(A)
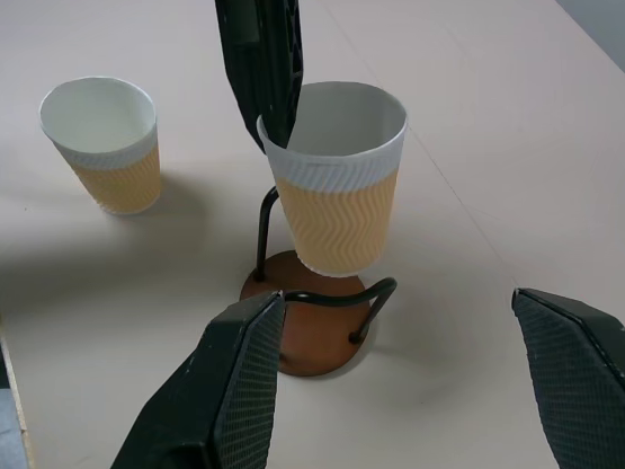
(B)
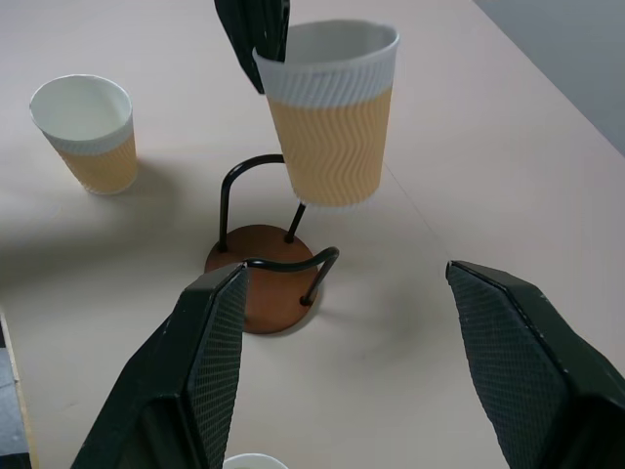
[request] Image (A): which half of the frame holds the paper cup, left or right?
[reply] Left.
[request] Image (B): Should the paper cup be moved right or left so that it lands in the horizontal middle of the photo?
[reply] Right.
